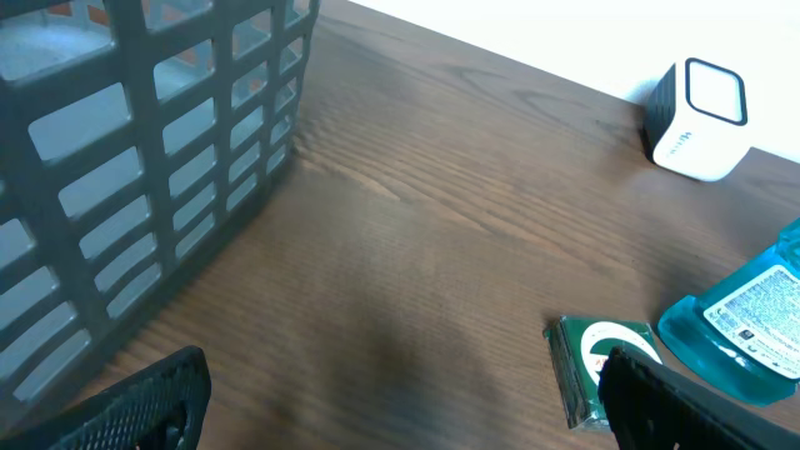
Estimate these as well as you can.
Q1. to get to the basket at pixel 125,188, which way does the gripper go and how far on each axis
[A] left by 0.090 m, down by 0.025 m, forward by 0.052 m
[B] left by 0.090 m, up by 0.025 m, forward by 0.052 m
[C] right by 0.090 m, down by 0.025 m, forward by 0.052 m
[D] right by 0.090 m, up by 0.025 m, forward by 0.052 m
A1. B

